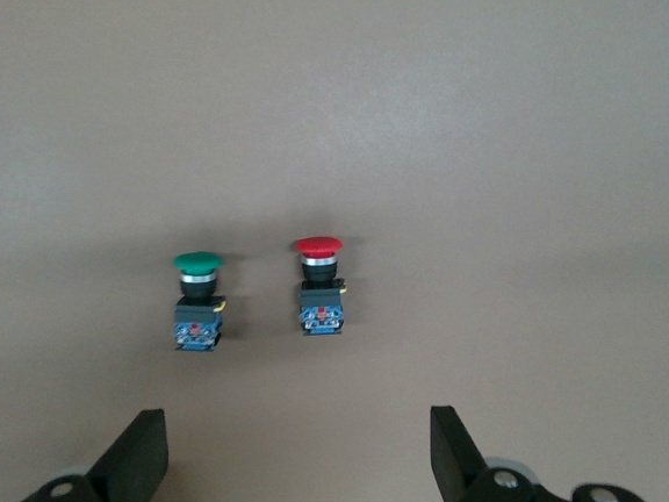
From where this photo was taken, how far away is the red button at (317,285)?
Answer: The camera sees the red button at (317,285) at a depth of 376 millimetres.
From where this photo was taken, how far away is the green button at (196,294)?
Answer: The camera sees the green button at (196,294) at a depth of 367 millimetres.
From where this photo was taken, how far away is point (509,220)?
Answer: The camera sees point (509,220) at a depth of 393 millimetres.
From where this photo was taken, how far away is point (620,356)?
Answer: The camera sees point (620,356) at a depth of 422 millimetres.
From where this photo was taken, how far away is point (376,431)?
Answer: The camera sees point (376,431) at a depth of 425 millimetres.
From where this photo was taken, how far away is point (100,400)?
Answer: The camera sees point (100,400) at a depth of 407 millimetres.
